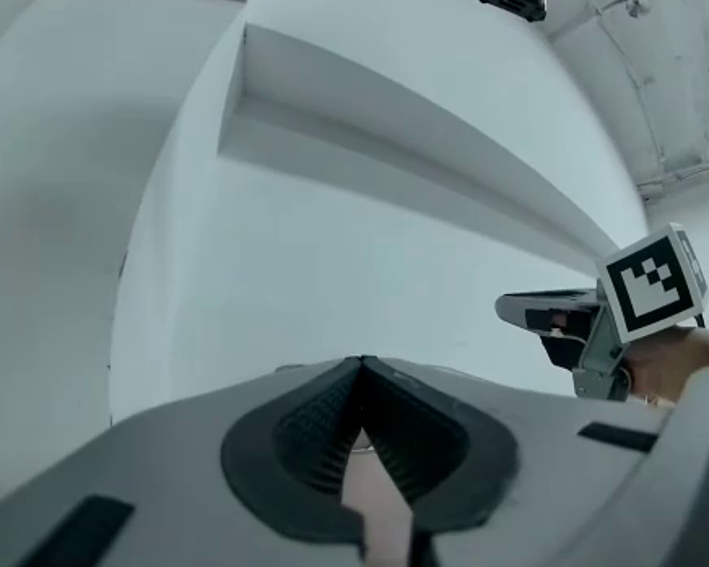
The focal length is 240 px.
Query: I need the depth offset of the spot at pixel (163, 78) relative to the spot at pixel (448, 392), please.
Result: ~3.1 inches
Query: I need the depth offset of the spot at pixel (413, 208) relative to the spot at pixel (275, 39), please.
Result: ~10.8 inches
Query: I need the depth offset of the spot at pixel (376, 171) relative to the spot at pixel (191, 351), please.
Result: ~5.5 inches
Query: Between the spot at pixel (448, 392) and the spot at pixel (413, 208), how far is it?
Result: ~19.4 inches
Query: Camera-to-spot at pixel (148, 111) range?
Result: ~6.3 inches
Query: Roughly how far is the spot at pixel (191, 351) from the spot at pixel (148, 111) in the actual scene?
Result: ~13.0 inches
